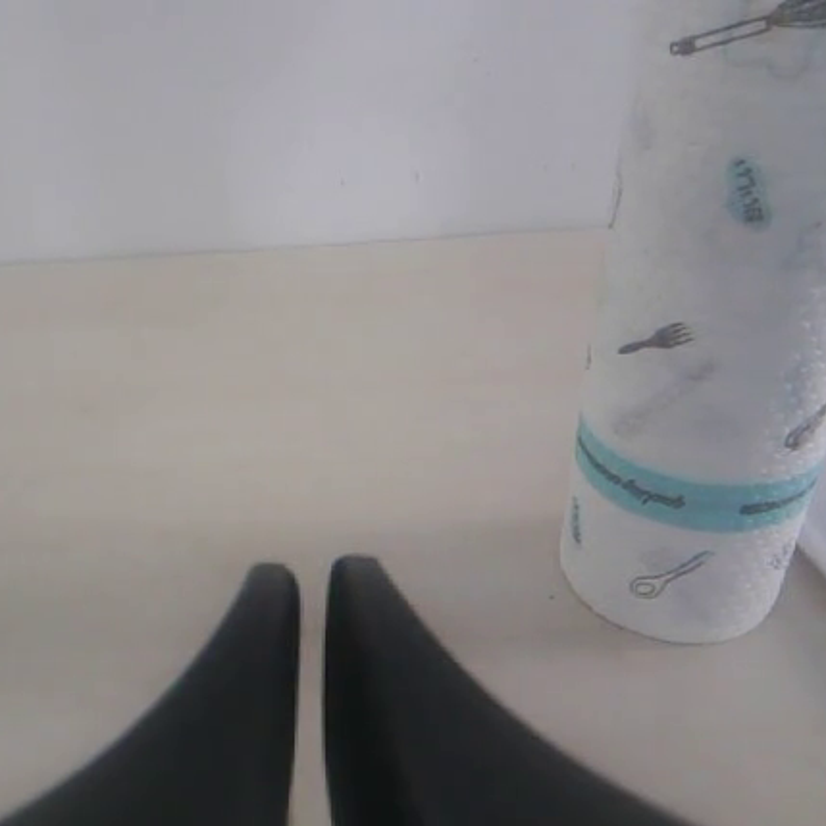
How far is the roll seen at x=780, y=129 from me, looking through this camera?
24.7 centimetres.
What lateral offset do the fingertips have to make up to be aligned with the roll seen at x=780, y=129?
11.9 centimetres to the right.
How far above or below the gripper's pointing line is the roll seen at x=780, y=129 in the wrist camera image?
5.5 centimetres up.
